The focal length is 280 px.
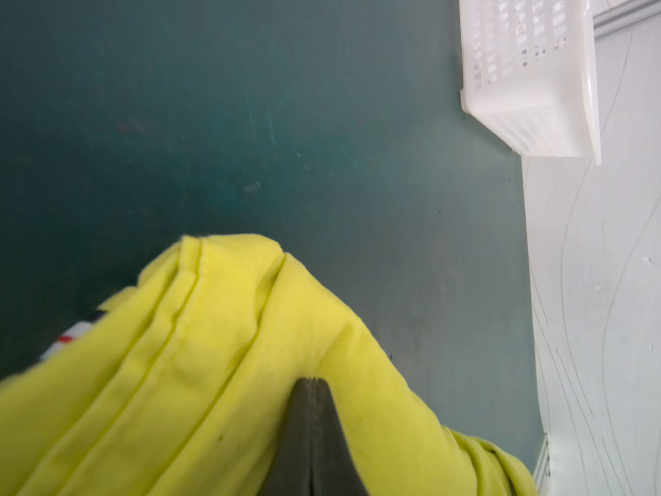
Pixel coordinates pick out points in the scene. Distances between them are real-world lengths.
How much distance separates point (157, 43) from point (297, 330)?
0.336 feet

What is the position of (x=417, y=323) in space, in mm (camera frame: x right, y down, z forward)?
(64, 53, 216)

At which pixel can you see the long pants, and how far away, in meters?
(197, 365), 0.077 meters

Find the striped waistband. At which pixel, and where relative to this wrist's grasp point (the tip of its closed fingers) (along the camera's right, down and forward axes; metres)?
(74, 335), offset (-0.059, -0.027, -0.029)

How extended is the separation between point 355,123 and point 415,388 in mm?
179

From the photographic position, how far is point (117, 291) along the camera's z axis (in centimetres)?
8.0

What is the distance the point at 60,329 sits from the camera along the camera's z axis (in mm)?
71

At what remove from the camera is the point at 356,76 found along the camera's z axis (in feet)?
0.544

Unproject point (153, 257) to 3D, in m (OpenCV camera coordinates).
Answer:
(-0.058, 0.003, 0.087)

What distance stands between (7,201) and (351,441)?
0.397ft

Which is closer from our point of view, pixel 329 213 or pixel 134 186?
pixel 134 186

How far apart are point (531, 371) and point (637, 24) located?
583mm

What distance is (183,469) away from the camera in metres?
0.071

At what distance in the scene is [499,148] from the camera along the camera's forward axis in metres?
0.406

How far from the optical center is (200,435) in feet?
0.243

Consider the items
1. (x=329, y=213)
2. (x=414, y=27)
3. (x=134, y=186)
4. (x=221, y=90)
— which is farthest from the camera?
(x=414, y=27)

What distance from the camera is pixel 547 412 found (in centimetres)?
61.5

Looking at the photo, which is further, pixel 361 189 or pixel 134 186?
pixel 361 189

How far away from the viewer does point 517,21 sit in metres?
0.267
